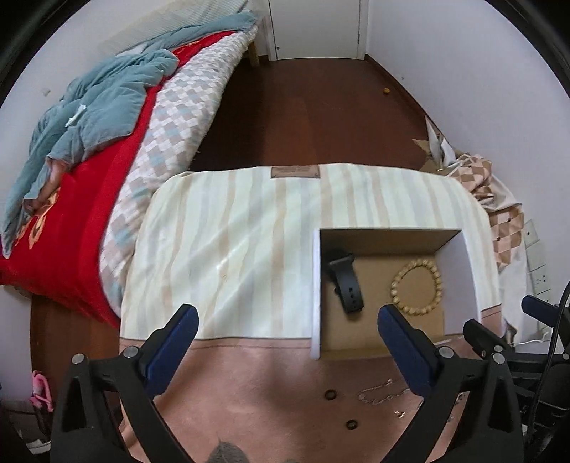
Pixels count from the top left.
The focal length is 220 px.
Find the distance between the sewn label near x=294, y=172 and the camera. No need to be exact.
32cm
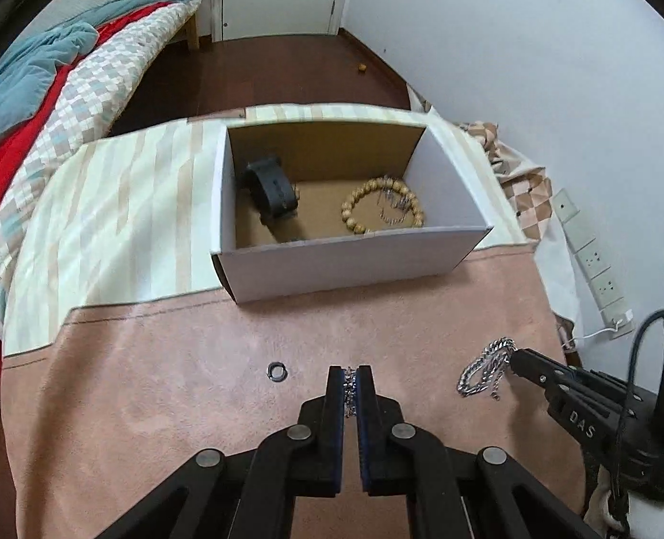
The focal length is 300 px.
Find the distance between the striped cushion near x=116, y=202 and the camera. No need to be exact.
23cm
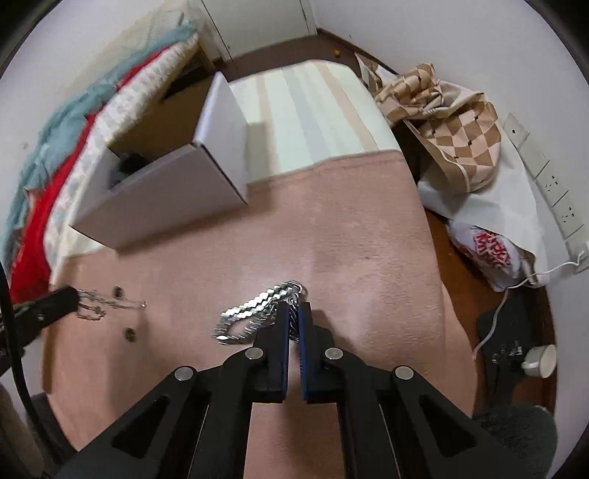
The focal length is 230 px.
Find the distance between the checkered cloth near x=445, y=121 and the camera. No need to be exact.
43cm
